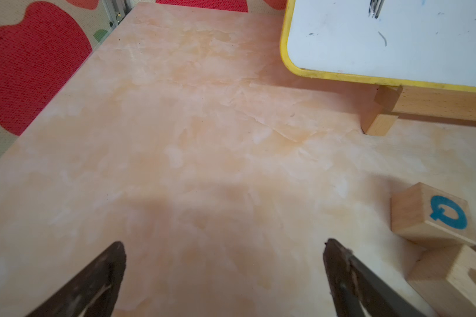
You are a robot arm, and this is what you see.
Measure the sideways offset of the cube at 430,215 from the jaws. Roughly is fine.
Right by 0.14 meters
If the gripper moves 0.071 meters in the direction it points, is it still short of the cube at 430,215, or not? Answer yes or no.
No
